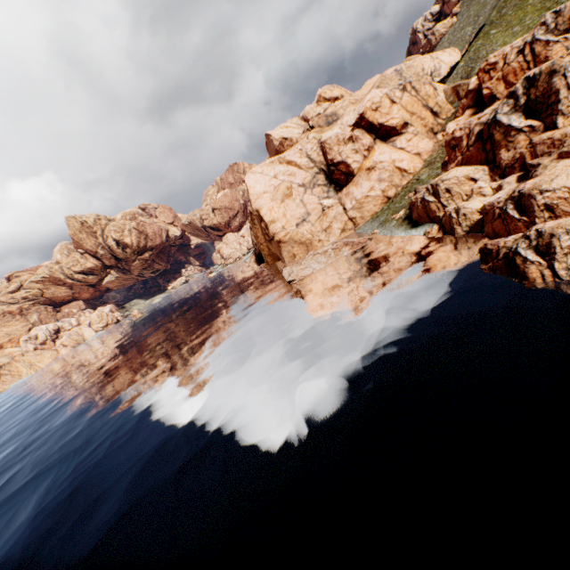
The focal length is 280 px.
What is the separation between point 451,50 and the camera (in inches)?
2842

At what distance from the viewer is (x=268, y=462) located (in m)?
12.3

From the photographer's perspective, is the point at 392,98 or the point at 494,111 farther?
the point at 392,98

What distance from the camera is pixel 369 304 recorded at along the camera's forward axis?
21484mm

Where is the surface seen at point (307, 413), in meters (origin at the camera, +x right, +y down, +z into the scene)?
(1.10, 6.26, 13.86)

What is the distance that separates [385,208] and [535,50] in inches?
1073

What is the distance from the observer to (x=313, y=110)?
75375mm

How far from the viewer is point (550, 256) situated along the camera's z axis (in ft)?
46.0

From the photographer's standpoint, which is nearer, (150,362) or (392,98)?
(150,362)

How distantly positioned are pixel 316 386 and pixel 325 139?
56057mm

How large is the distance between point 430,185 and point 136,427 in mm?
35053

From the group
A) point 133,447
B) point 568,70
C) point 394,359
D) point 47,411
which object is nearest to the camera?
point 394,359

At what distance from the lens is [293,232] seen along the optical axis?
5238 centimetres

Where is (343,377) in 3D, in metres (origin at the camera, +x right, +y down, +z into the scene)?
(3.08, 4.87, 15.05)

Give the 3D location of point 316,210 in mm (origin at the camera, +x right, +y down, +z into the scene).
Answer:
(6455, -15183, 58188)

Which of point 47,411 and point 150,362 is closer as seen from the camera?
point 150,362

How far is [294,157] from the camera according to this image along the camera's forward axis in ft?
197

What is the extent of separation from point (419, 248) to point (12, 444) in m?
50.5

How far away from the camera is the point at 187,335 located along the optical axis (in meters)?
40.5

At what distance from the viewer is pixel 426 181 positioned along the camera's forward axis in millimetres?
41094

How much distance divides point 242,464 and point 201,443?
13.3ft

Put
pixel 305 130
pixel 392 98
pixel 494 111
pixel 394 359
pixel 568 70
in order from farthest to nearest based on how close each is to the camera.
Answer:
pixel 305 130, pixel 392 98, pixel 494 111, pixel 568 70, pixel 394 359

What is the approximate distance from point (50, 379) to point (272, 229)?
6262cm
